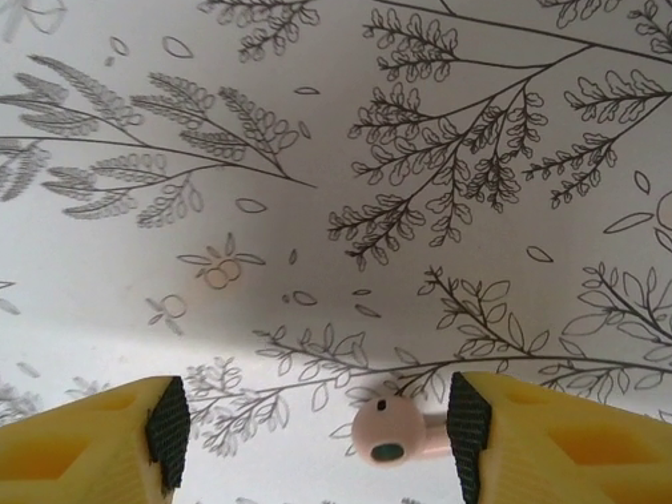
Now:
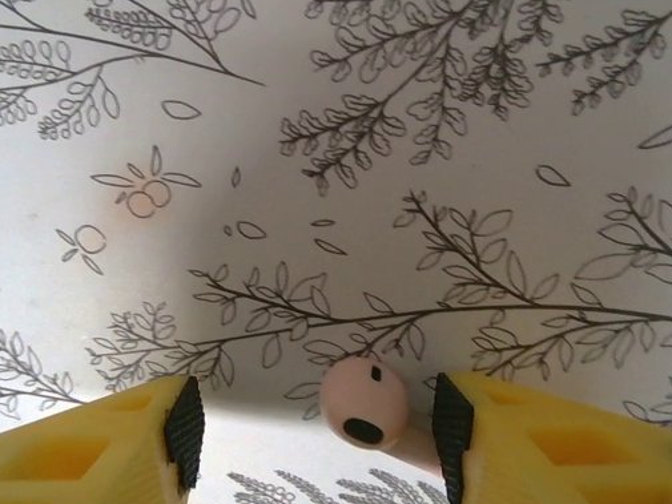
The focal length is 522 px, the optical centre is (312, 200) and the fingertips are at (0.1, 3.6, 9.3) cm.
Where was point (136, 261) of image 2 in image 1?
[210, 323]
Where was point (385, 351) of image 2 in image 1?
[412, 396]
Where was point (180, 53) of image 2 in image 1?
[251, 164]
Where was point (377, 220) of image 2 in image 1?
[404, 289]
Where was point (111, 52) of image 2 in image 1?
[198, 162]
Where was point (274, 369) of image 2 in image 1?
[322, 412]
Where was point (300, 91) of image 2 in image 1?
[343, 191]
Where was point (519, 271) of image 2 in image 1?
[518, 329]
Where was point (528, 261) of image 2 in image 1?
[525, 320]
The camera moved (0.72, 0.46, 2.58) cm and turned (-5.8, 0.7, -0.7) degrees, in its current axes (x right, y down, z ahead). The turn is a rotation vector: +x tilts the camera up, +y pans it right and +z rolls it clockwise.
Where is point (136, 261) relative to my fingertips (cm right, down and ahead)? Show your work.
In image 1: (210, 323)
Lens distortion: small
Without the rotation = (210, 323) rotated by (5.8, -0.7, 0.7) degrees = (204, 267)
Disparity in x = 204 - 136 = 68 px
Pixels from centre = 204 - 312 = -108 px
Depth = (focal length * move right - pixels from centre * move ahead) / disparity = (522 * 0.72 - (-108) * 2.58) / 68 = (375.84 - (-278.64)) / 68 = 654.48 / 68 = 9.6 cm
Right of the camera = (x - centre x) * depth / focal length = (136 - 312) * 9.6 / 522 = -3.2 cm
Down from the camera = (y - centre y) * depth / focal length = (261 - 200) * 9.6 / 522 = 1.1 cm
From the fingertips = (right, down, depth) - fingertips = (-3.2, 1.1, 9.6) - (0.1, 3.6, 9.3) = (-3.3, -2.5, 0.3) cm
Between the fingers? no
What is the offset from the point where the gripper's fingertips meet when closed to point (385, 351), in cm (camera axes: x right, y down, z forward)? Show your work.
In image 1: (412, 396)
Lens distortion: small
Without the rotation = (412, 396) rotated by (5.8, -0.7, 0.7) degrees = (400, 338)
Disparity in x = 400 - 385 = 15 px
Pixels from centre = 400 - 312 = 88 px
Depth = (focal length * move right - pixels from centre * move ahead) / disparity = (522 * 0.72 - 88 * 2.58) / 15 = (375.84 - 227.04) / 15 = 148.8 / 15 = 9.9 cm
Right of the camera = (x - centre x) * depth / focal length = (385 - 312) * 9.9 / 522 = 1.4 cm
Down from the camera = (y - centre y) * depth / focal length = (351 - 200) * 9.9 / 522 = 2.9 cm
From the fingertips = (right, down, depth) - fingertips = (1.4, 2.9, 9.9) - (0.1, 3.6, 9.3) = (1.3, -0.7, 0.6) cm
Between the fingers? maybe
